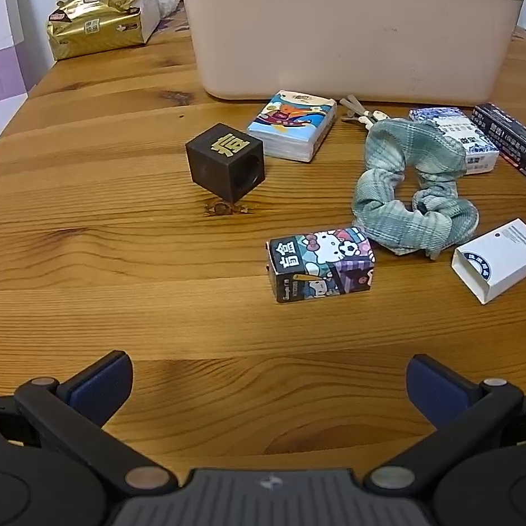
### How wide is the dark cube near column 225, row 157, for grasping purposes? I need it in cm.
5.3 centimetres

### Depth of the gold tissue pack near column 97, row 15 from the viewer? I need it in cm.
43.6 centimetres

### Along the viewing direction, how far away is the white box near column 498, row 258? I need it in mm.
211 millimetres

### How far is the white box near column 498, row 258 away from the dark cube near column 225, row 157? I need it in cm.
17.1 centimetres

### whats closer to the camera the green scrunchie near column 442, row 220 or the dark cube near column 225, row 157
the green scrunchie

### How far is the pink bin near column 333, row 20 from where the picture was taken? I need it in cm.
27.3 centimetres

